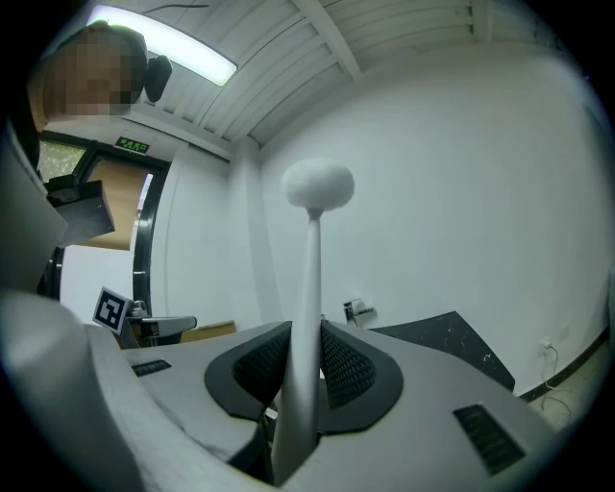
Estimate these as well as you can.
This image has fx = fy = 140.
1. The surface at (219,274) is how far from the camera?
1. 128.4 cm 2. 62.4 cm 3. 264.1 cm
1. 128.4 cm
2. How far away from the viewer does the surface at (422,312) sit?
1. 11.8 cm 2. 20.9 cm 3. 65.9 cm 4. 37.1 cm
3. 65.9 cm
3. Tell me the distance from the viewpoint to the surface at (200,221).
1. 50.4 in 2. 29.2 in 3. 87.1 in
1. 50.4 in
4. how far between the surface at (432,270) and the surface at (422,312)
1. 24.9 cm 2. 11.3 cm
1. 24.9 cm
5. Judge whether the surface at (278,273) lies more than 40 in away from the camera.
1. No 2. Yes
2. Yes
